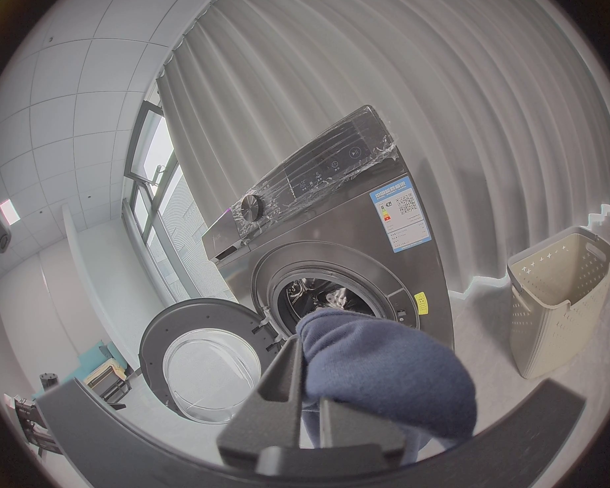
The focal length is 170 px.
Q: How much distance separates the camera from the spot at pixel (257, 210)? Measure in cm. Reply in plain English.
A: The camera sees the spot at pixel (257, 210) at a depth of 34.5 cm.
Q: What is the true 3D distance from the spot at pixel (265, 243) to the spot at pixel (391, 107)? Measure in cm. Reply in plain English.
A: The direct distance between the spot at pixel (265, 243) and the spot at pixel (391, 107) works out to 75.9 cm.
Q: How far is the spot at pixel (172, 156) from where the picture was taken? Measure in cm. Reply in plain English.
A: The distance from the camera to the spot at pixel (172, 156) is 155.8 cm.
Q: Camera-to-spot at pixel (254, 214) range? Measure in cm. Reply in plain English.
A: Looking through the camera, the spot at pixel (254, 214) is about 35.2 cm away.
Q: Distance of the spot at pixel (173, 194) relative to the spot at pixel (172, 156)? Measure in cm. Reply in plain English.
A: The distance from the spot at pixel (172, 156) to the spot at pixel (173, 194) is 49.7 cm.
